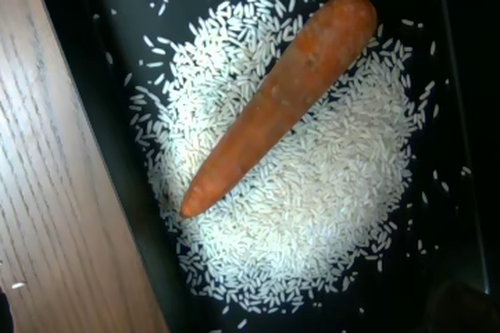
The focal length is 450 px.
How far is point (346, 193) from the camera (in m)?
0.24
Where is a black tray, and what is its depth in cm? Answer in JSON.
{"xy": [82, 63], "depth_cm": 19.4}
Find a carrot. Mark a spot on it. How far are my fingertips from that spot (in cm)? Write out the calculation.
Where the fingertips would meet: pixel (212, 307), depth ≈ 9.5 cm
Carrot: pixel (277, 106), depth ≈ 20.2 cm
Ahead = object depth − fingertip depth = 20.2 − 9.5 = 10.7 cm
Right of the fingertips ≈ 2.8 cm
Down from the fingertips ≈ -5.2 cm
Distance = √(ahead² + right² + down²) = √(10.7² + 2.8² + (-5.2)²) = 12.2 cm
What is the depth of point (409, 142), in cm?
23.7
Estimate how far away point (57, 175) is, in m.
0.23
